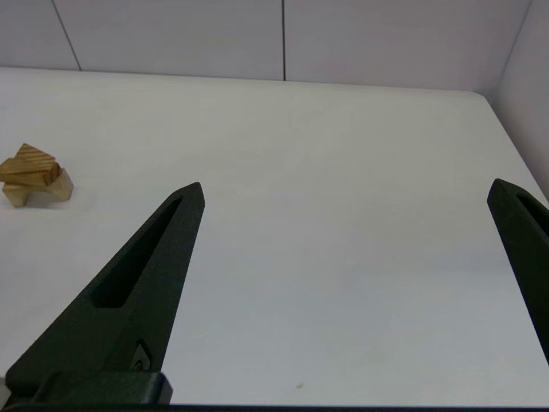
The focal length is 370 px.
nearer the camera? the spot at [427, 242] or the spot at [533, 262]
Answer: the spot at [533, 262]
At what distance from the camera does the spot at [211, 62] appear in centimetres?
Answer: 64.1 centimeters
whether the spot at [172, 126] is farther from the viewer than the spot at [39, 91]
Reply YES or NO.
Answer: NO
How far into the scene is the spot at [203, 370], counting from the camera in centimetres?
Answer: 28.5 centimeters
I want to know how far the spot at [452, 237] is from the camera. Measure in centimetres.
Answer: 37.4 centimeters
